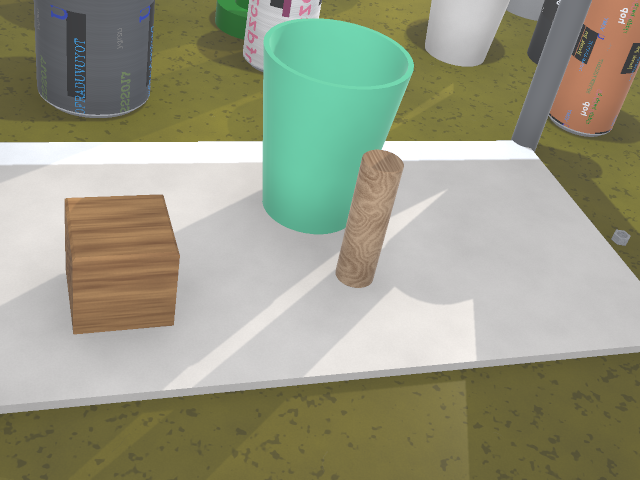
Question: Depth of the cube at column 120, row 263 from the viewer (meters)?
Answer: Approx. 0.377 m.

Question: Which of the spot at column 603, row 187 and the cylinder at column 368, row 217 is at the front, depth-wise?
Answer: The cylinder at column 368, row 217.

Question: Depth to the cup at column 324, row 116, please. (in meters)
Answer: Approx. 0.431 m.

